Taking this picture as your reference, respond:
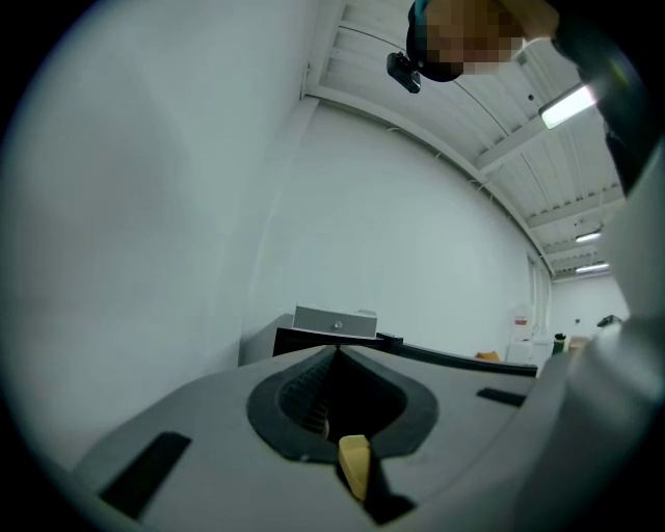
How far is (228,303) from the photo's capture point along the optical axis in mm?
603

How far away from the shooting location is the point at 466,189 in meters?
1.34

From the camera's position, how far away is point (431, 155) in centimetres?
128.1

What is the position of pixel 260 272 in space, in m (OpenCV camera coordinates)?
(-0.357, 0.036, 0.724)

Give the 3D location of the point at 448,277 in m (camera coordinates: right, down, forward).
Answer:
(0.870, 0.096, 1.033)

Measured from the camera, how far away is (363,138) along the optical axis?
1.07 metres

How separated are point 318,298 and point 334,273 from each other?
0.15m

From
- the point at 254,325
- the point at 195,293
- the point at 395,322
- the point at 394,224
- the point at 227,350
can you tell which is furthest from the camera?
the point at 394,224

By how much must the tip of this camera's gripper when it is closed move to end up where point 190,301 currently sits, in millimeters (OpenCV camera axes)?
(-499, 73, 313)

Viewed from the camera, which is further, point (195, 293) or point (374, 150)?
point (374, 150)

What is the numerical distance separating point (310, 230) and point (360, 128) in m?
1.09

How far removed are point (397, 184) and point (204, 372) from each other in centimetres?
160.9

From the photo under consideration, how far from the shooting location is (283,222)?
2.610 ft

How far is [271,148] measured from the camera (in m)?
0.81

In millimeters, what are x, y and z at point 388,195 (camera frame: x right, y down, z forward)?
(381, -486, 1009)

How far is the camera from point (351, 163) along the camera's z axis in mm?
986

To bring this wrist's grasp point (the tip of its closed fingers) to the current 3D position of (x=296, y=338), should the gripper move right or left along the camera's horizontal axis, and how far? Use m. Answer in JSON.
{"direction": "left", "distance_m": 0.107}

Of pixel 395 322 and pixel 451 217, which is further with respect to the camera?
pixel 451 217

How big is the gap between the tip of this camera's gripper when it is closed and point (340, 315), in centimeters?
32.7

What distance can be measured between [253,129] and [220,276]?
0.69 m

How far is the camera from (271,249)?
0.76 metres

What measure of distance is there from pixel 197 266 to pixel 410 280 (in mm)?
1088

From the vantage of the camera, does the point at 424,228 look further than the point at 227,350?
Yes

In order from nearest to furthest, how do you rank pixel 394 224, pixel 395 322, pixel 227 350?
pixel 227 350 < pixel 395 322 < pixel 394 224

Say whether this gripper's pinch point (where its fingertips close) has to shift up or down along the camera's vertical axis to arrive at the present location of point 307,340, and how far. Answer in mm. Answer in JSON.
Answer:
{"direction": "down", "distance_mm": 149}

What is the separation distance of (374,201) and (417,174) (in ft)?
1.98

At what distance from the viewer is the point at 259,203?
0.73 m
